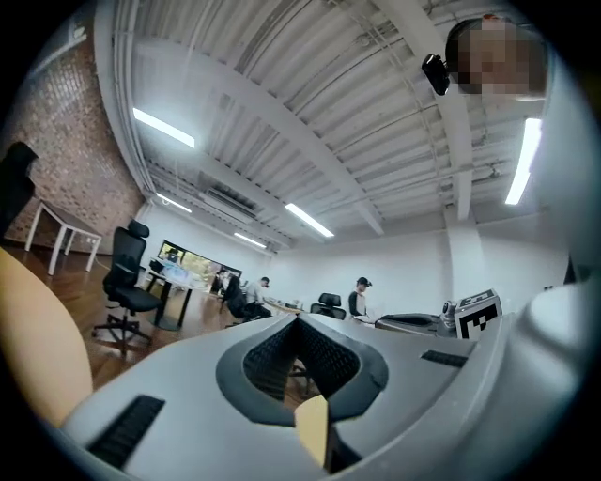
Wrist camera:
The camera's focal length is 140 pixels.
* **point (190, 237) z distance from camera (meters):** 4.09
* **point (180, 225) distance from lens (meters):** 3.91
* **point (270, 180) observed depth (meters):** 2.59
* **measured depth of point (237, 173) (meters):** 2.51
* **point (192, 153) z-depth (meters):** 1.96
* **point (324, 199) depth estimate (meters):** 2.76
